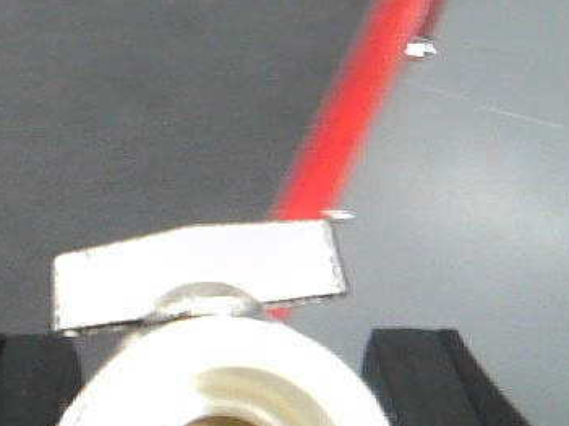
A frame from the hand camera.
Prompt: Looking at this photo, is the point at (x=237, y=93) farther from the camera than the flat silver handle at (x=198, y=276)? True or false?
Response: true

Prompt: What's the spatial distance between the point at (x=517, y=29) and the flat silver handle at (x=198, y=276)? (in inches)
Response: 66.1

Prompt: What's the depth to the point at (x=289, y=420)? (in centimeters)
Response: 10.4

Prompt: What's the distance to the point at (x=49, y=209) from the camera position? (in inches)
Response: 21.1

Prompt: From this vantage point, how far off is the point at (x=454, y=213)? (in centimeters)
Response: 145.3

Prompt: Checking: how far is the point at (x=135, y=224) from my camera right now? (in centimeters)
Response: 51.7

